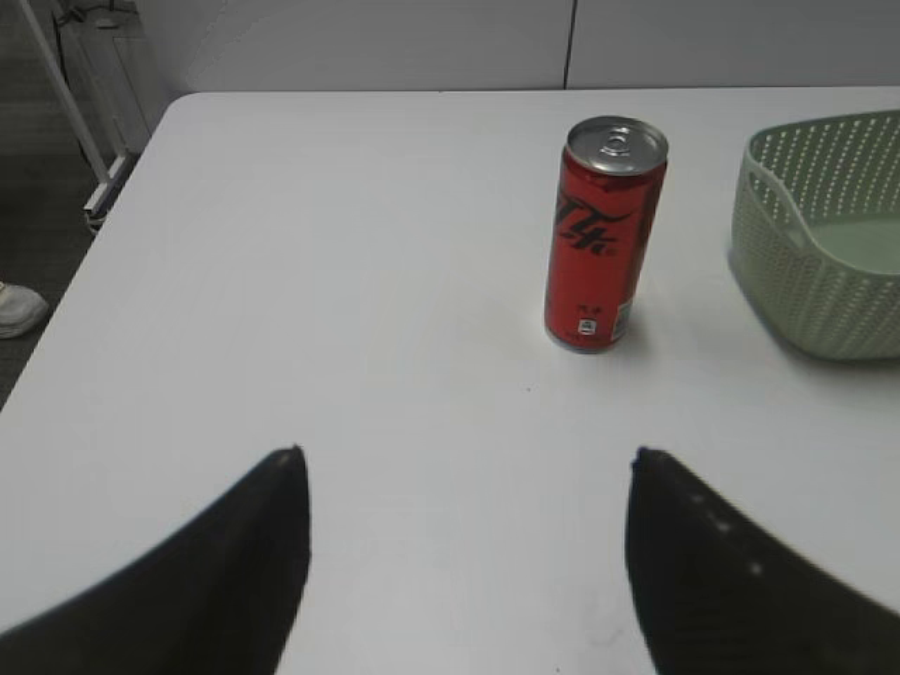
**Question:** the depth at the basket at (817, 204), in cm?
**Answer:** The basket at (817, 204) sits about 51.6 centimeters away.

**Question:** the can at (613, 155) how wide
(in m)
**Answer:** Something like 0.051 meters.

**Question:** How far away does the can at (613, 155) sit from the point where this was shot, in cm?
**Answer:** It's about 35.2 centimeters away.

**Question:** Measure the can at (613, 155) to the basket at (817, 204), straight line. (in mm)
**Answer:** It comes to 250 millimeters.

